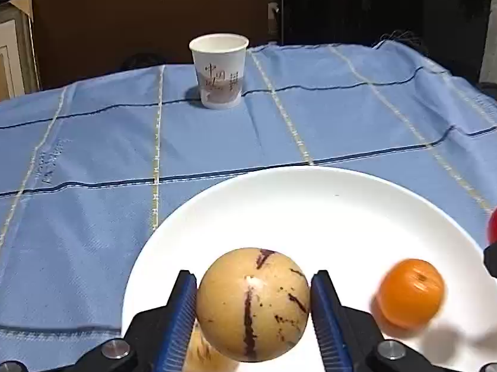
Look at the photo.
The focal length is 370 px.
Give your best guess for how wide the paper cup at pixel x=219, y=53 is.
59 mm wide.
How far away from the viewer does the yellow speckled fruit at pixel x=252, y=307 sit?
105 mm or so.
